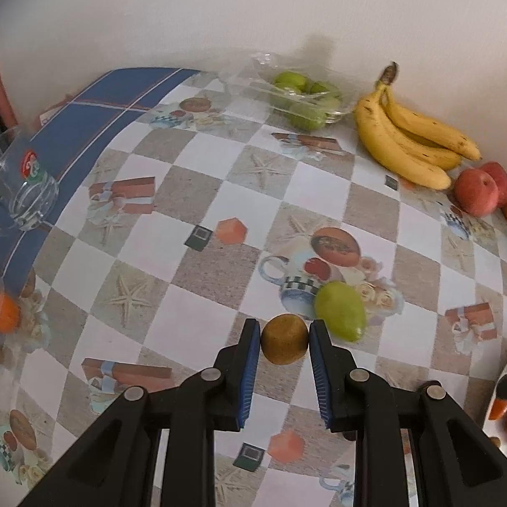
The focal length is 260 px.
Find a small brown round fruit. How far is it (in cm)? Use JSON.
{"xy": [283, 339], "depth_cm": 12.1}
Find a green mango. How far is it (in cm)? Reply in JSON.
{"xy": [340, 311], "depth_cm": 19.1}
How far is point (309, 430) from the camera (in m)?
0.177
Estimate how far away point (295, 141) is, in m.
0.305
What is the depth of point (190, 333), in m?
0.198
